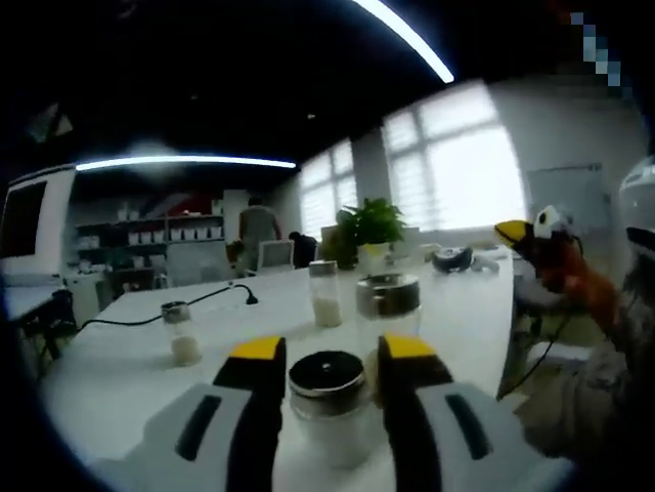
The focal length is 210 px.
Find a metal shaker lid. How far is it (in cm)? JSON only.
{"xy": [390, 294], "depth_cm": 15.0}
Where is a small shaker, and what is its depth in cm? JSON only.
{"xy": [323, 284], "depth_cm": 38.3}
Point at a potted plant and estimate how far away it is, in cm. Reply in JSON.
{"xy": [369, 228], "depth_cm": 104.7}
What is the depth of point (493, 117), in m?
1.571
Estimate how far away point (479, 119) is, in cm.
171.7
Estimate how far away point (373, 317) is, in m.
0.153
